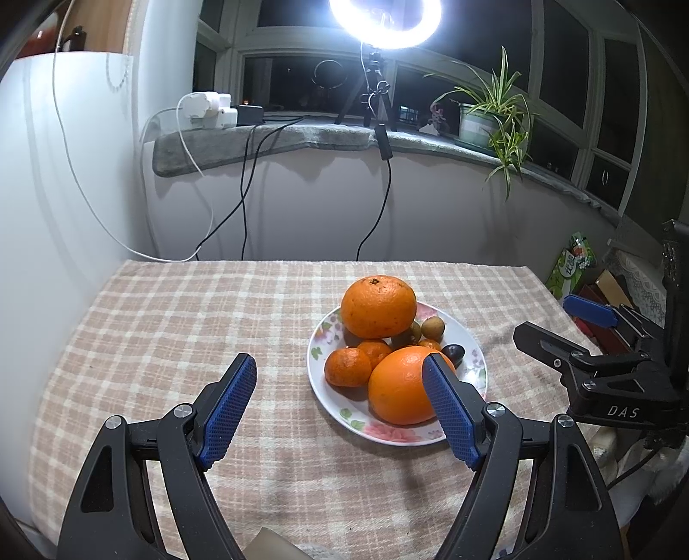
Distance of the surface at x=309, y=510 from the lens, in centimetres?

The camera is 14.6 centimetres from the surface at x=309, y=510.

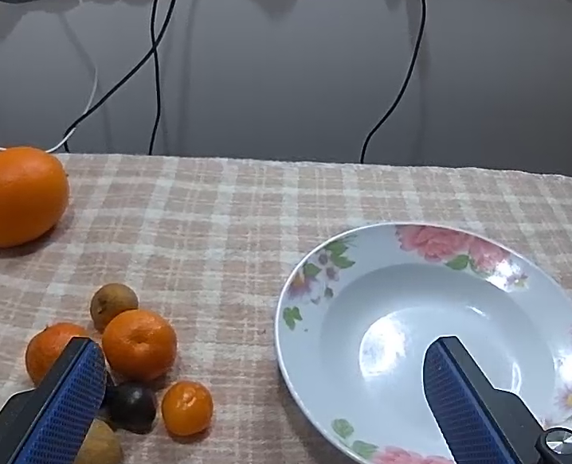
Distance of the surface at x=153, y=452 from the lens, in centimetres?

The camera is 20.7 centimetres from the surface at x=153, y=452.

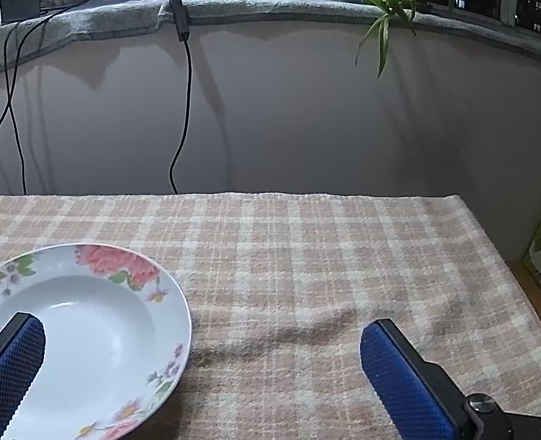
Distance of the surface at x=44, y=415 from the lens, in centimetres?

The camera is 17.9 centimetres from the surface at x=44, y=415.

